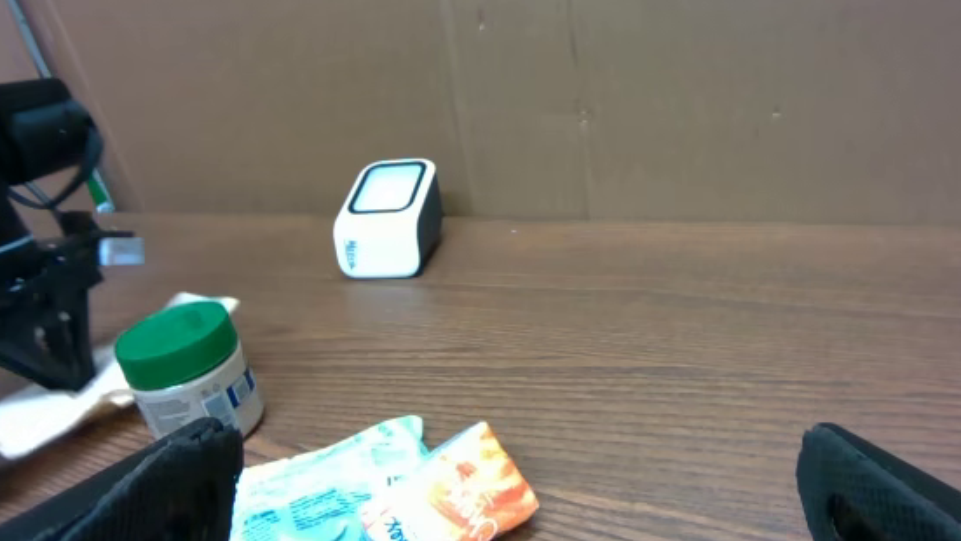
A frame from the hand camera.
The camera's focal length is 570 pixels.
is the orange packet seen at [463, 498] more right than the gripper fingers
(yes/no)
no

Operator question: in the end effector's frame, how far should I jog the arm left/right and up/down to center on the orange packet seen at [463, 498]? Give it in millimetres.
left 34 mm, down 156 mm

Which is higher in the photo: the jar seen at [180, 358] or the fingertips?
the jar seen at [180, 358]

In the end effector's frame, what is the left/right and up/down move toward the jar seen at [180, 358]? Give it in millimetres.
left 212 mm, down 133 mm

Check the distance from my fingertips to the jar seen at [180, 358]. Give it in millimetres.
approx. 324 mm

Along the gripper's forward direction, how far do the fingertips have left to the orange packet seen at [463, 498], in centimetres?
approx. 13 cm

